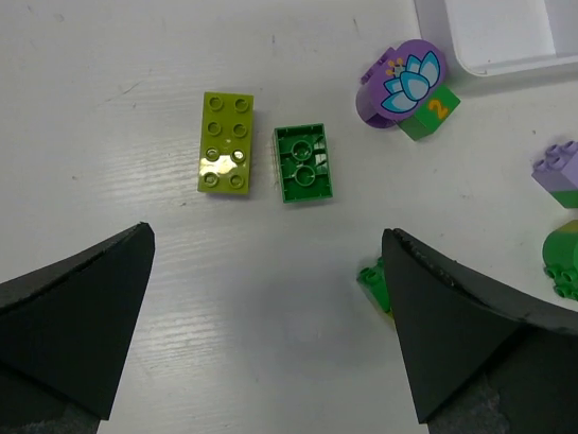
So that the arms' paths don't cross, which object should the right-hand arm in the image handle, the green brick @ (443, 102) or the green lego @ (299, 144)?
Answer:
the green brick
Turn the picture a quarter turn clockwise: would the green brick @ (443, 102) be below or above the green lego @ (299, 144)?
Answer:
below
